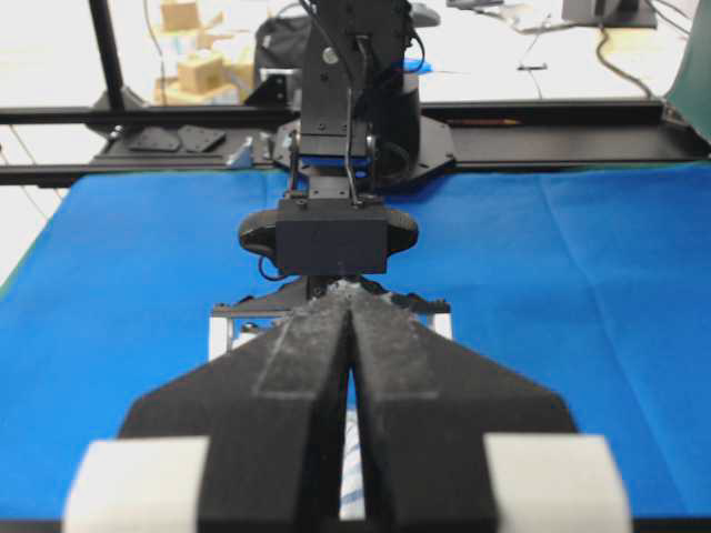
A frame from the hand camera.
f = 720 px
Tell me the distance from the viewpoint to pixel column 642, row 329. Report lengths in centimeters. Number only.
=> 57.5
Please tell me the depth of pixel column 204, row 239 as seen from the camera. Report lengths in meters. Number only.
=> 0.691
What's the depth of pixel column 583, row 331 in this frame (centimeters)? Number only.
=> 57.3
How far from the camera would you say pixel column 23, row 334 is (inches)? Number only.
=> 22.6
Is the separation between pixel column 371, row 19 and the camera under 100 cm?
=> Yep
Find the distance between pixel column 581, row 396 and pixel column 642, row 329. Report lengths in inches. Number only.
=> 4.0
